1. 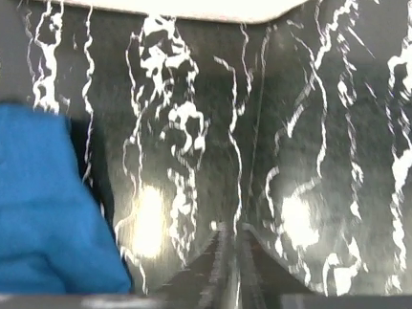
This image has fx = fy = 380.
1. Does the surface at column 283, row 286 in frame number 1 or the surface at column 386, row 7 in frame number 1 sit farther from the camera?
The more distant is the surface at column 386, row 7 in frame number 1.
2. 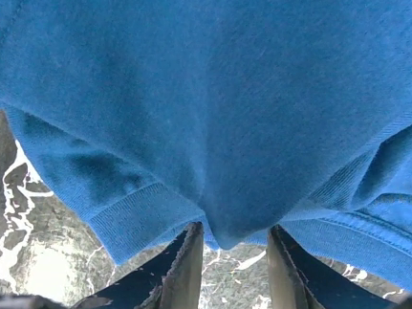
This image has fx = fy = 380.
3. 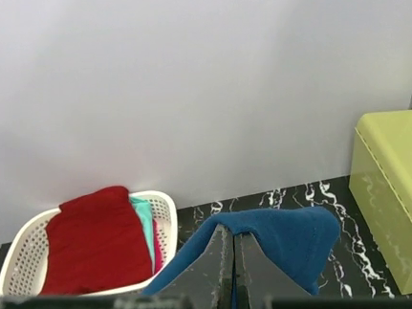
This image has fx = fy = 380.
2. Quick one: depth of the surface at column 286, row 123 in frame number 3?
Somewhere near 75.2 centimeters.
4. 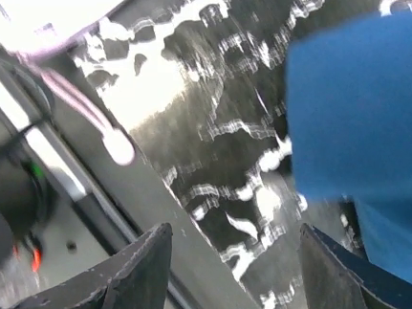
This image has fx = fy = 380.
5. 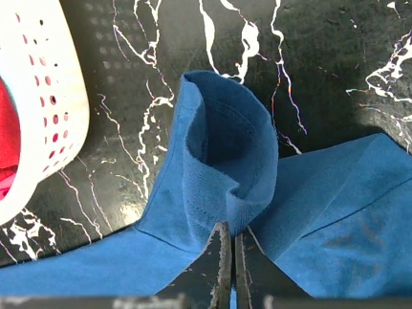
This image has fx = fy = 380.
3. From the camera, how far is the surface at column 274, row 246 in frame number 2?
About 11.7 centimeters from the camera.
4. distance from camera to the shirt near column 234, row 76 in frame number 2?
8.8 centimeters.
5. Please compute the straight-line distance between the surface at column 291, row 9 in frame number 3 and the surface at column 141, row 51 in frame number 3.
Looks like 25.0 centimeters.
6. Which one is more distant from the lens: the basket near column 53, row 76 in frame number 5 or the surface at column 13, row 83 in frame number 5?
The basket near column 53, row 76 in frame number 5 is deeper.
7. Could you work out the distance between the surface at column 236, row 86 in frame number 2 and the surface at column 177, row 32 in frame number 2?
Roughly 2.3 centimeters.
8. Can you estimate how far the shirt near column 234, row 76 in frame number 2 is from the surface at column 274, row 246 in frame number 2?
Roughly 5.8 centimeters.
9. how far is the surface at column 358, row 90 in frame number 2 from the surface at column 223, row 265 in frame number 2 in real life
Looks like 12.8 centimeters.
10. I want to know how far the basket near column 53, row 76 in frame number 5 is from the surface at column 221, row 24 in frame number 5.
They're about 11.0 centimeters apart.
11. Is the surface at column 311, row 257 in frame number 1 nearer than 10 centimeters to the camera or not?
No.
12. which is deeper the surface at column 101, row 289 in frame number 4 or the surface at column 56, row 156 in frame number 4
The surface at column 56, row 156 in frame number 4 sits farther back.
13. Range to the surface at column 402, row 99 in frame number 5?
That's 21.9 centimeters.
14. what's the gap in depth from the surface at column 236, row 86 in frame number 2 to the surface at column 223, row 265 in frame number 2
About 9.3 centimeters.
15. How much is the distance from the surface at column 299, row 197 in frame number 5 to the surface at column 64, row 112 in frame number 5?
About 15.9 centimeters, straight-line.
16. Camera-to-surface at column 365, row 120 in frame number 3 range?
Estimated at 68.4 centimeters.
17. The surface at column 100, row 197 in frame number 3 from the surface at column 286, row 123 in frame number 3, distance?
It comes to 42.3 centimeters.
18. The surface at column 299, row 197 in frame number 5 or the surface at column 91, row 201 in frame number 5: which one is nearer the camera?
The nearer one is the surface at column 299, row 197 in frame number 5.
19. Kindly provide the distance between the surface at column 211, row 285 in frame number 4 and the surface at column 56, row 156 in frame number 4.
Straight line: 13.0 centimeters.
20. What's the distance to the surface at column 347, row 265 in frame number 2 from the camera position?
The surface at column 347, row 265 in frame number 2 sits about 17.8 centimeters away.
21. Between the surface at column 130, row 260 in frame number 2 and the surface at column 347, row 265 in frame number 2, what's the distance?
Roughly 10.8 centimeters in a straight line.
